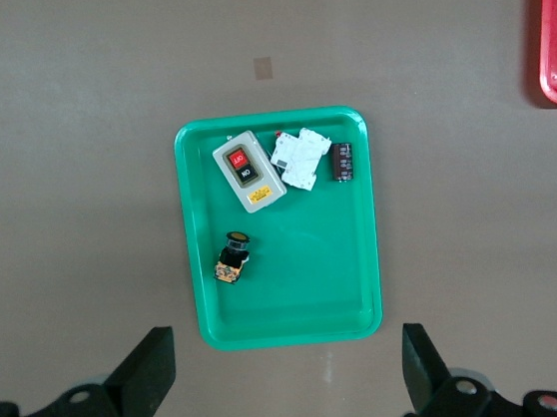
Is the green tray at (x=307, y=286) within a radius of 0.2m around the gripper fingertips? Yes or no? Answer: No
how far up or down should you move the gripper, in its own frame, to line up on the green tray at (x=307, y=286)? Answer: Down 0.122m
